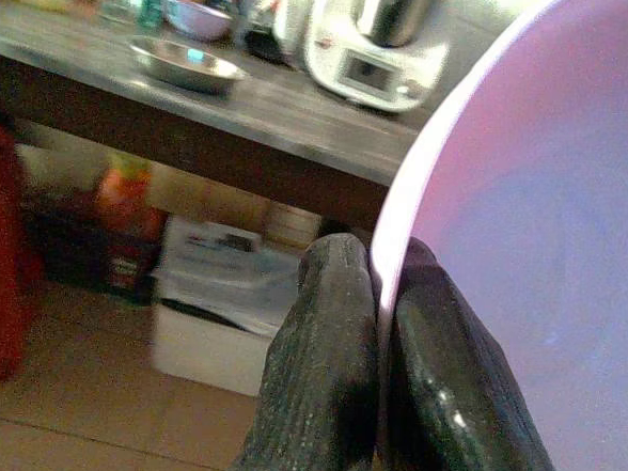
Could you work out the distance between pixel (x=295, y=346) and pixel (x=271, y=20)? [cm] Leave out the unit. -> 115.2
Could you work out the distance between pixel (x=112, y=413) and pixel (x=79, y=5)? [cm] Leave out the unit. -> 83.6
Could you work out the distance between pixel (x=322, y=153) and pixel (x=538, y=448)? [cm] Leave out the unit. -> 51.1
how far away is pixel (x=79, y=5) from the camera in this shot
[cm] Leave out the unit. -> 83.7
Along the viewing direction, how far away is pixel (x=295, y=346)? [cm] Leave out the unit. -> 6.2
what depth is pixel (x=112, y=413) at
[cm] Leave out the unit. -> 93.9
